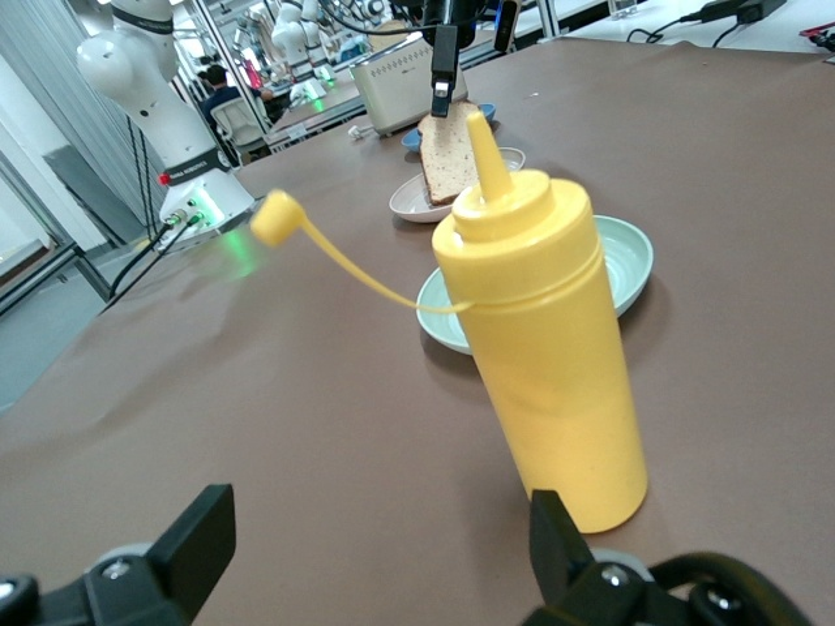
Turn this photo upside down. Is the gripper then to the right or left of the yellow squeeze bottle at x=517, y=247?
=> Right.
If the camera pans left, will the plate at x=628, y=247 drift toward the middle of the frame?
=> No.
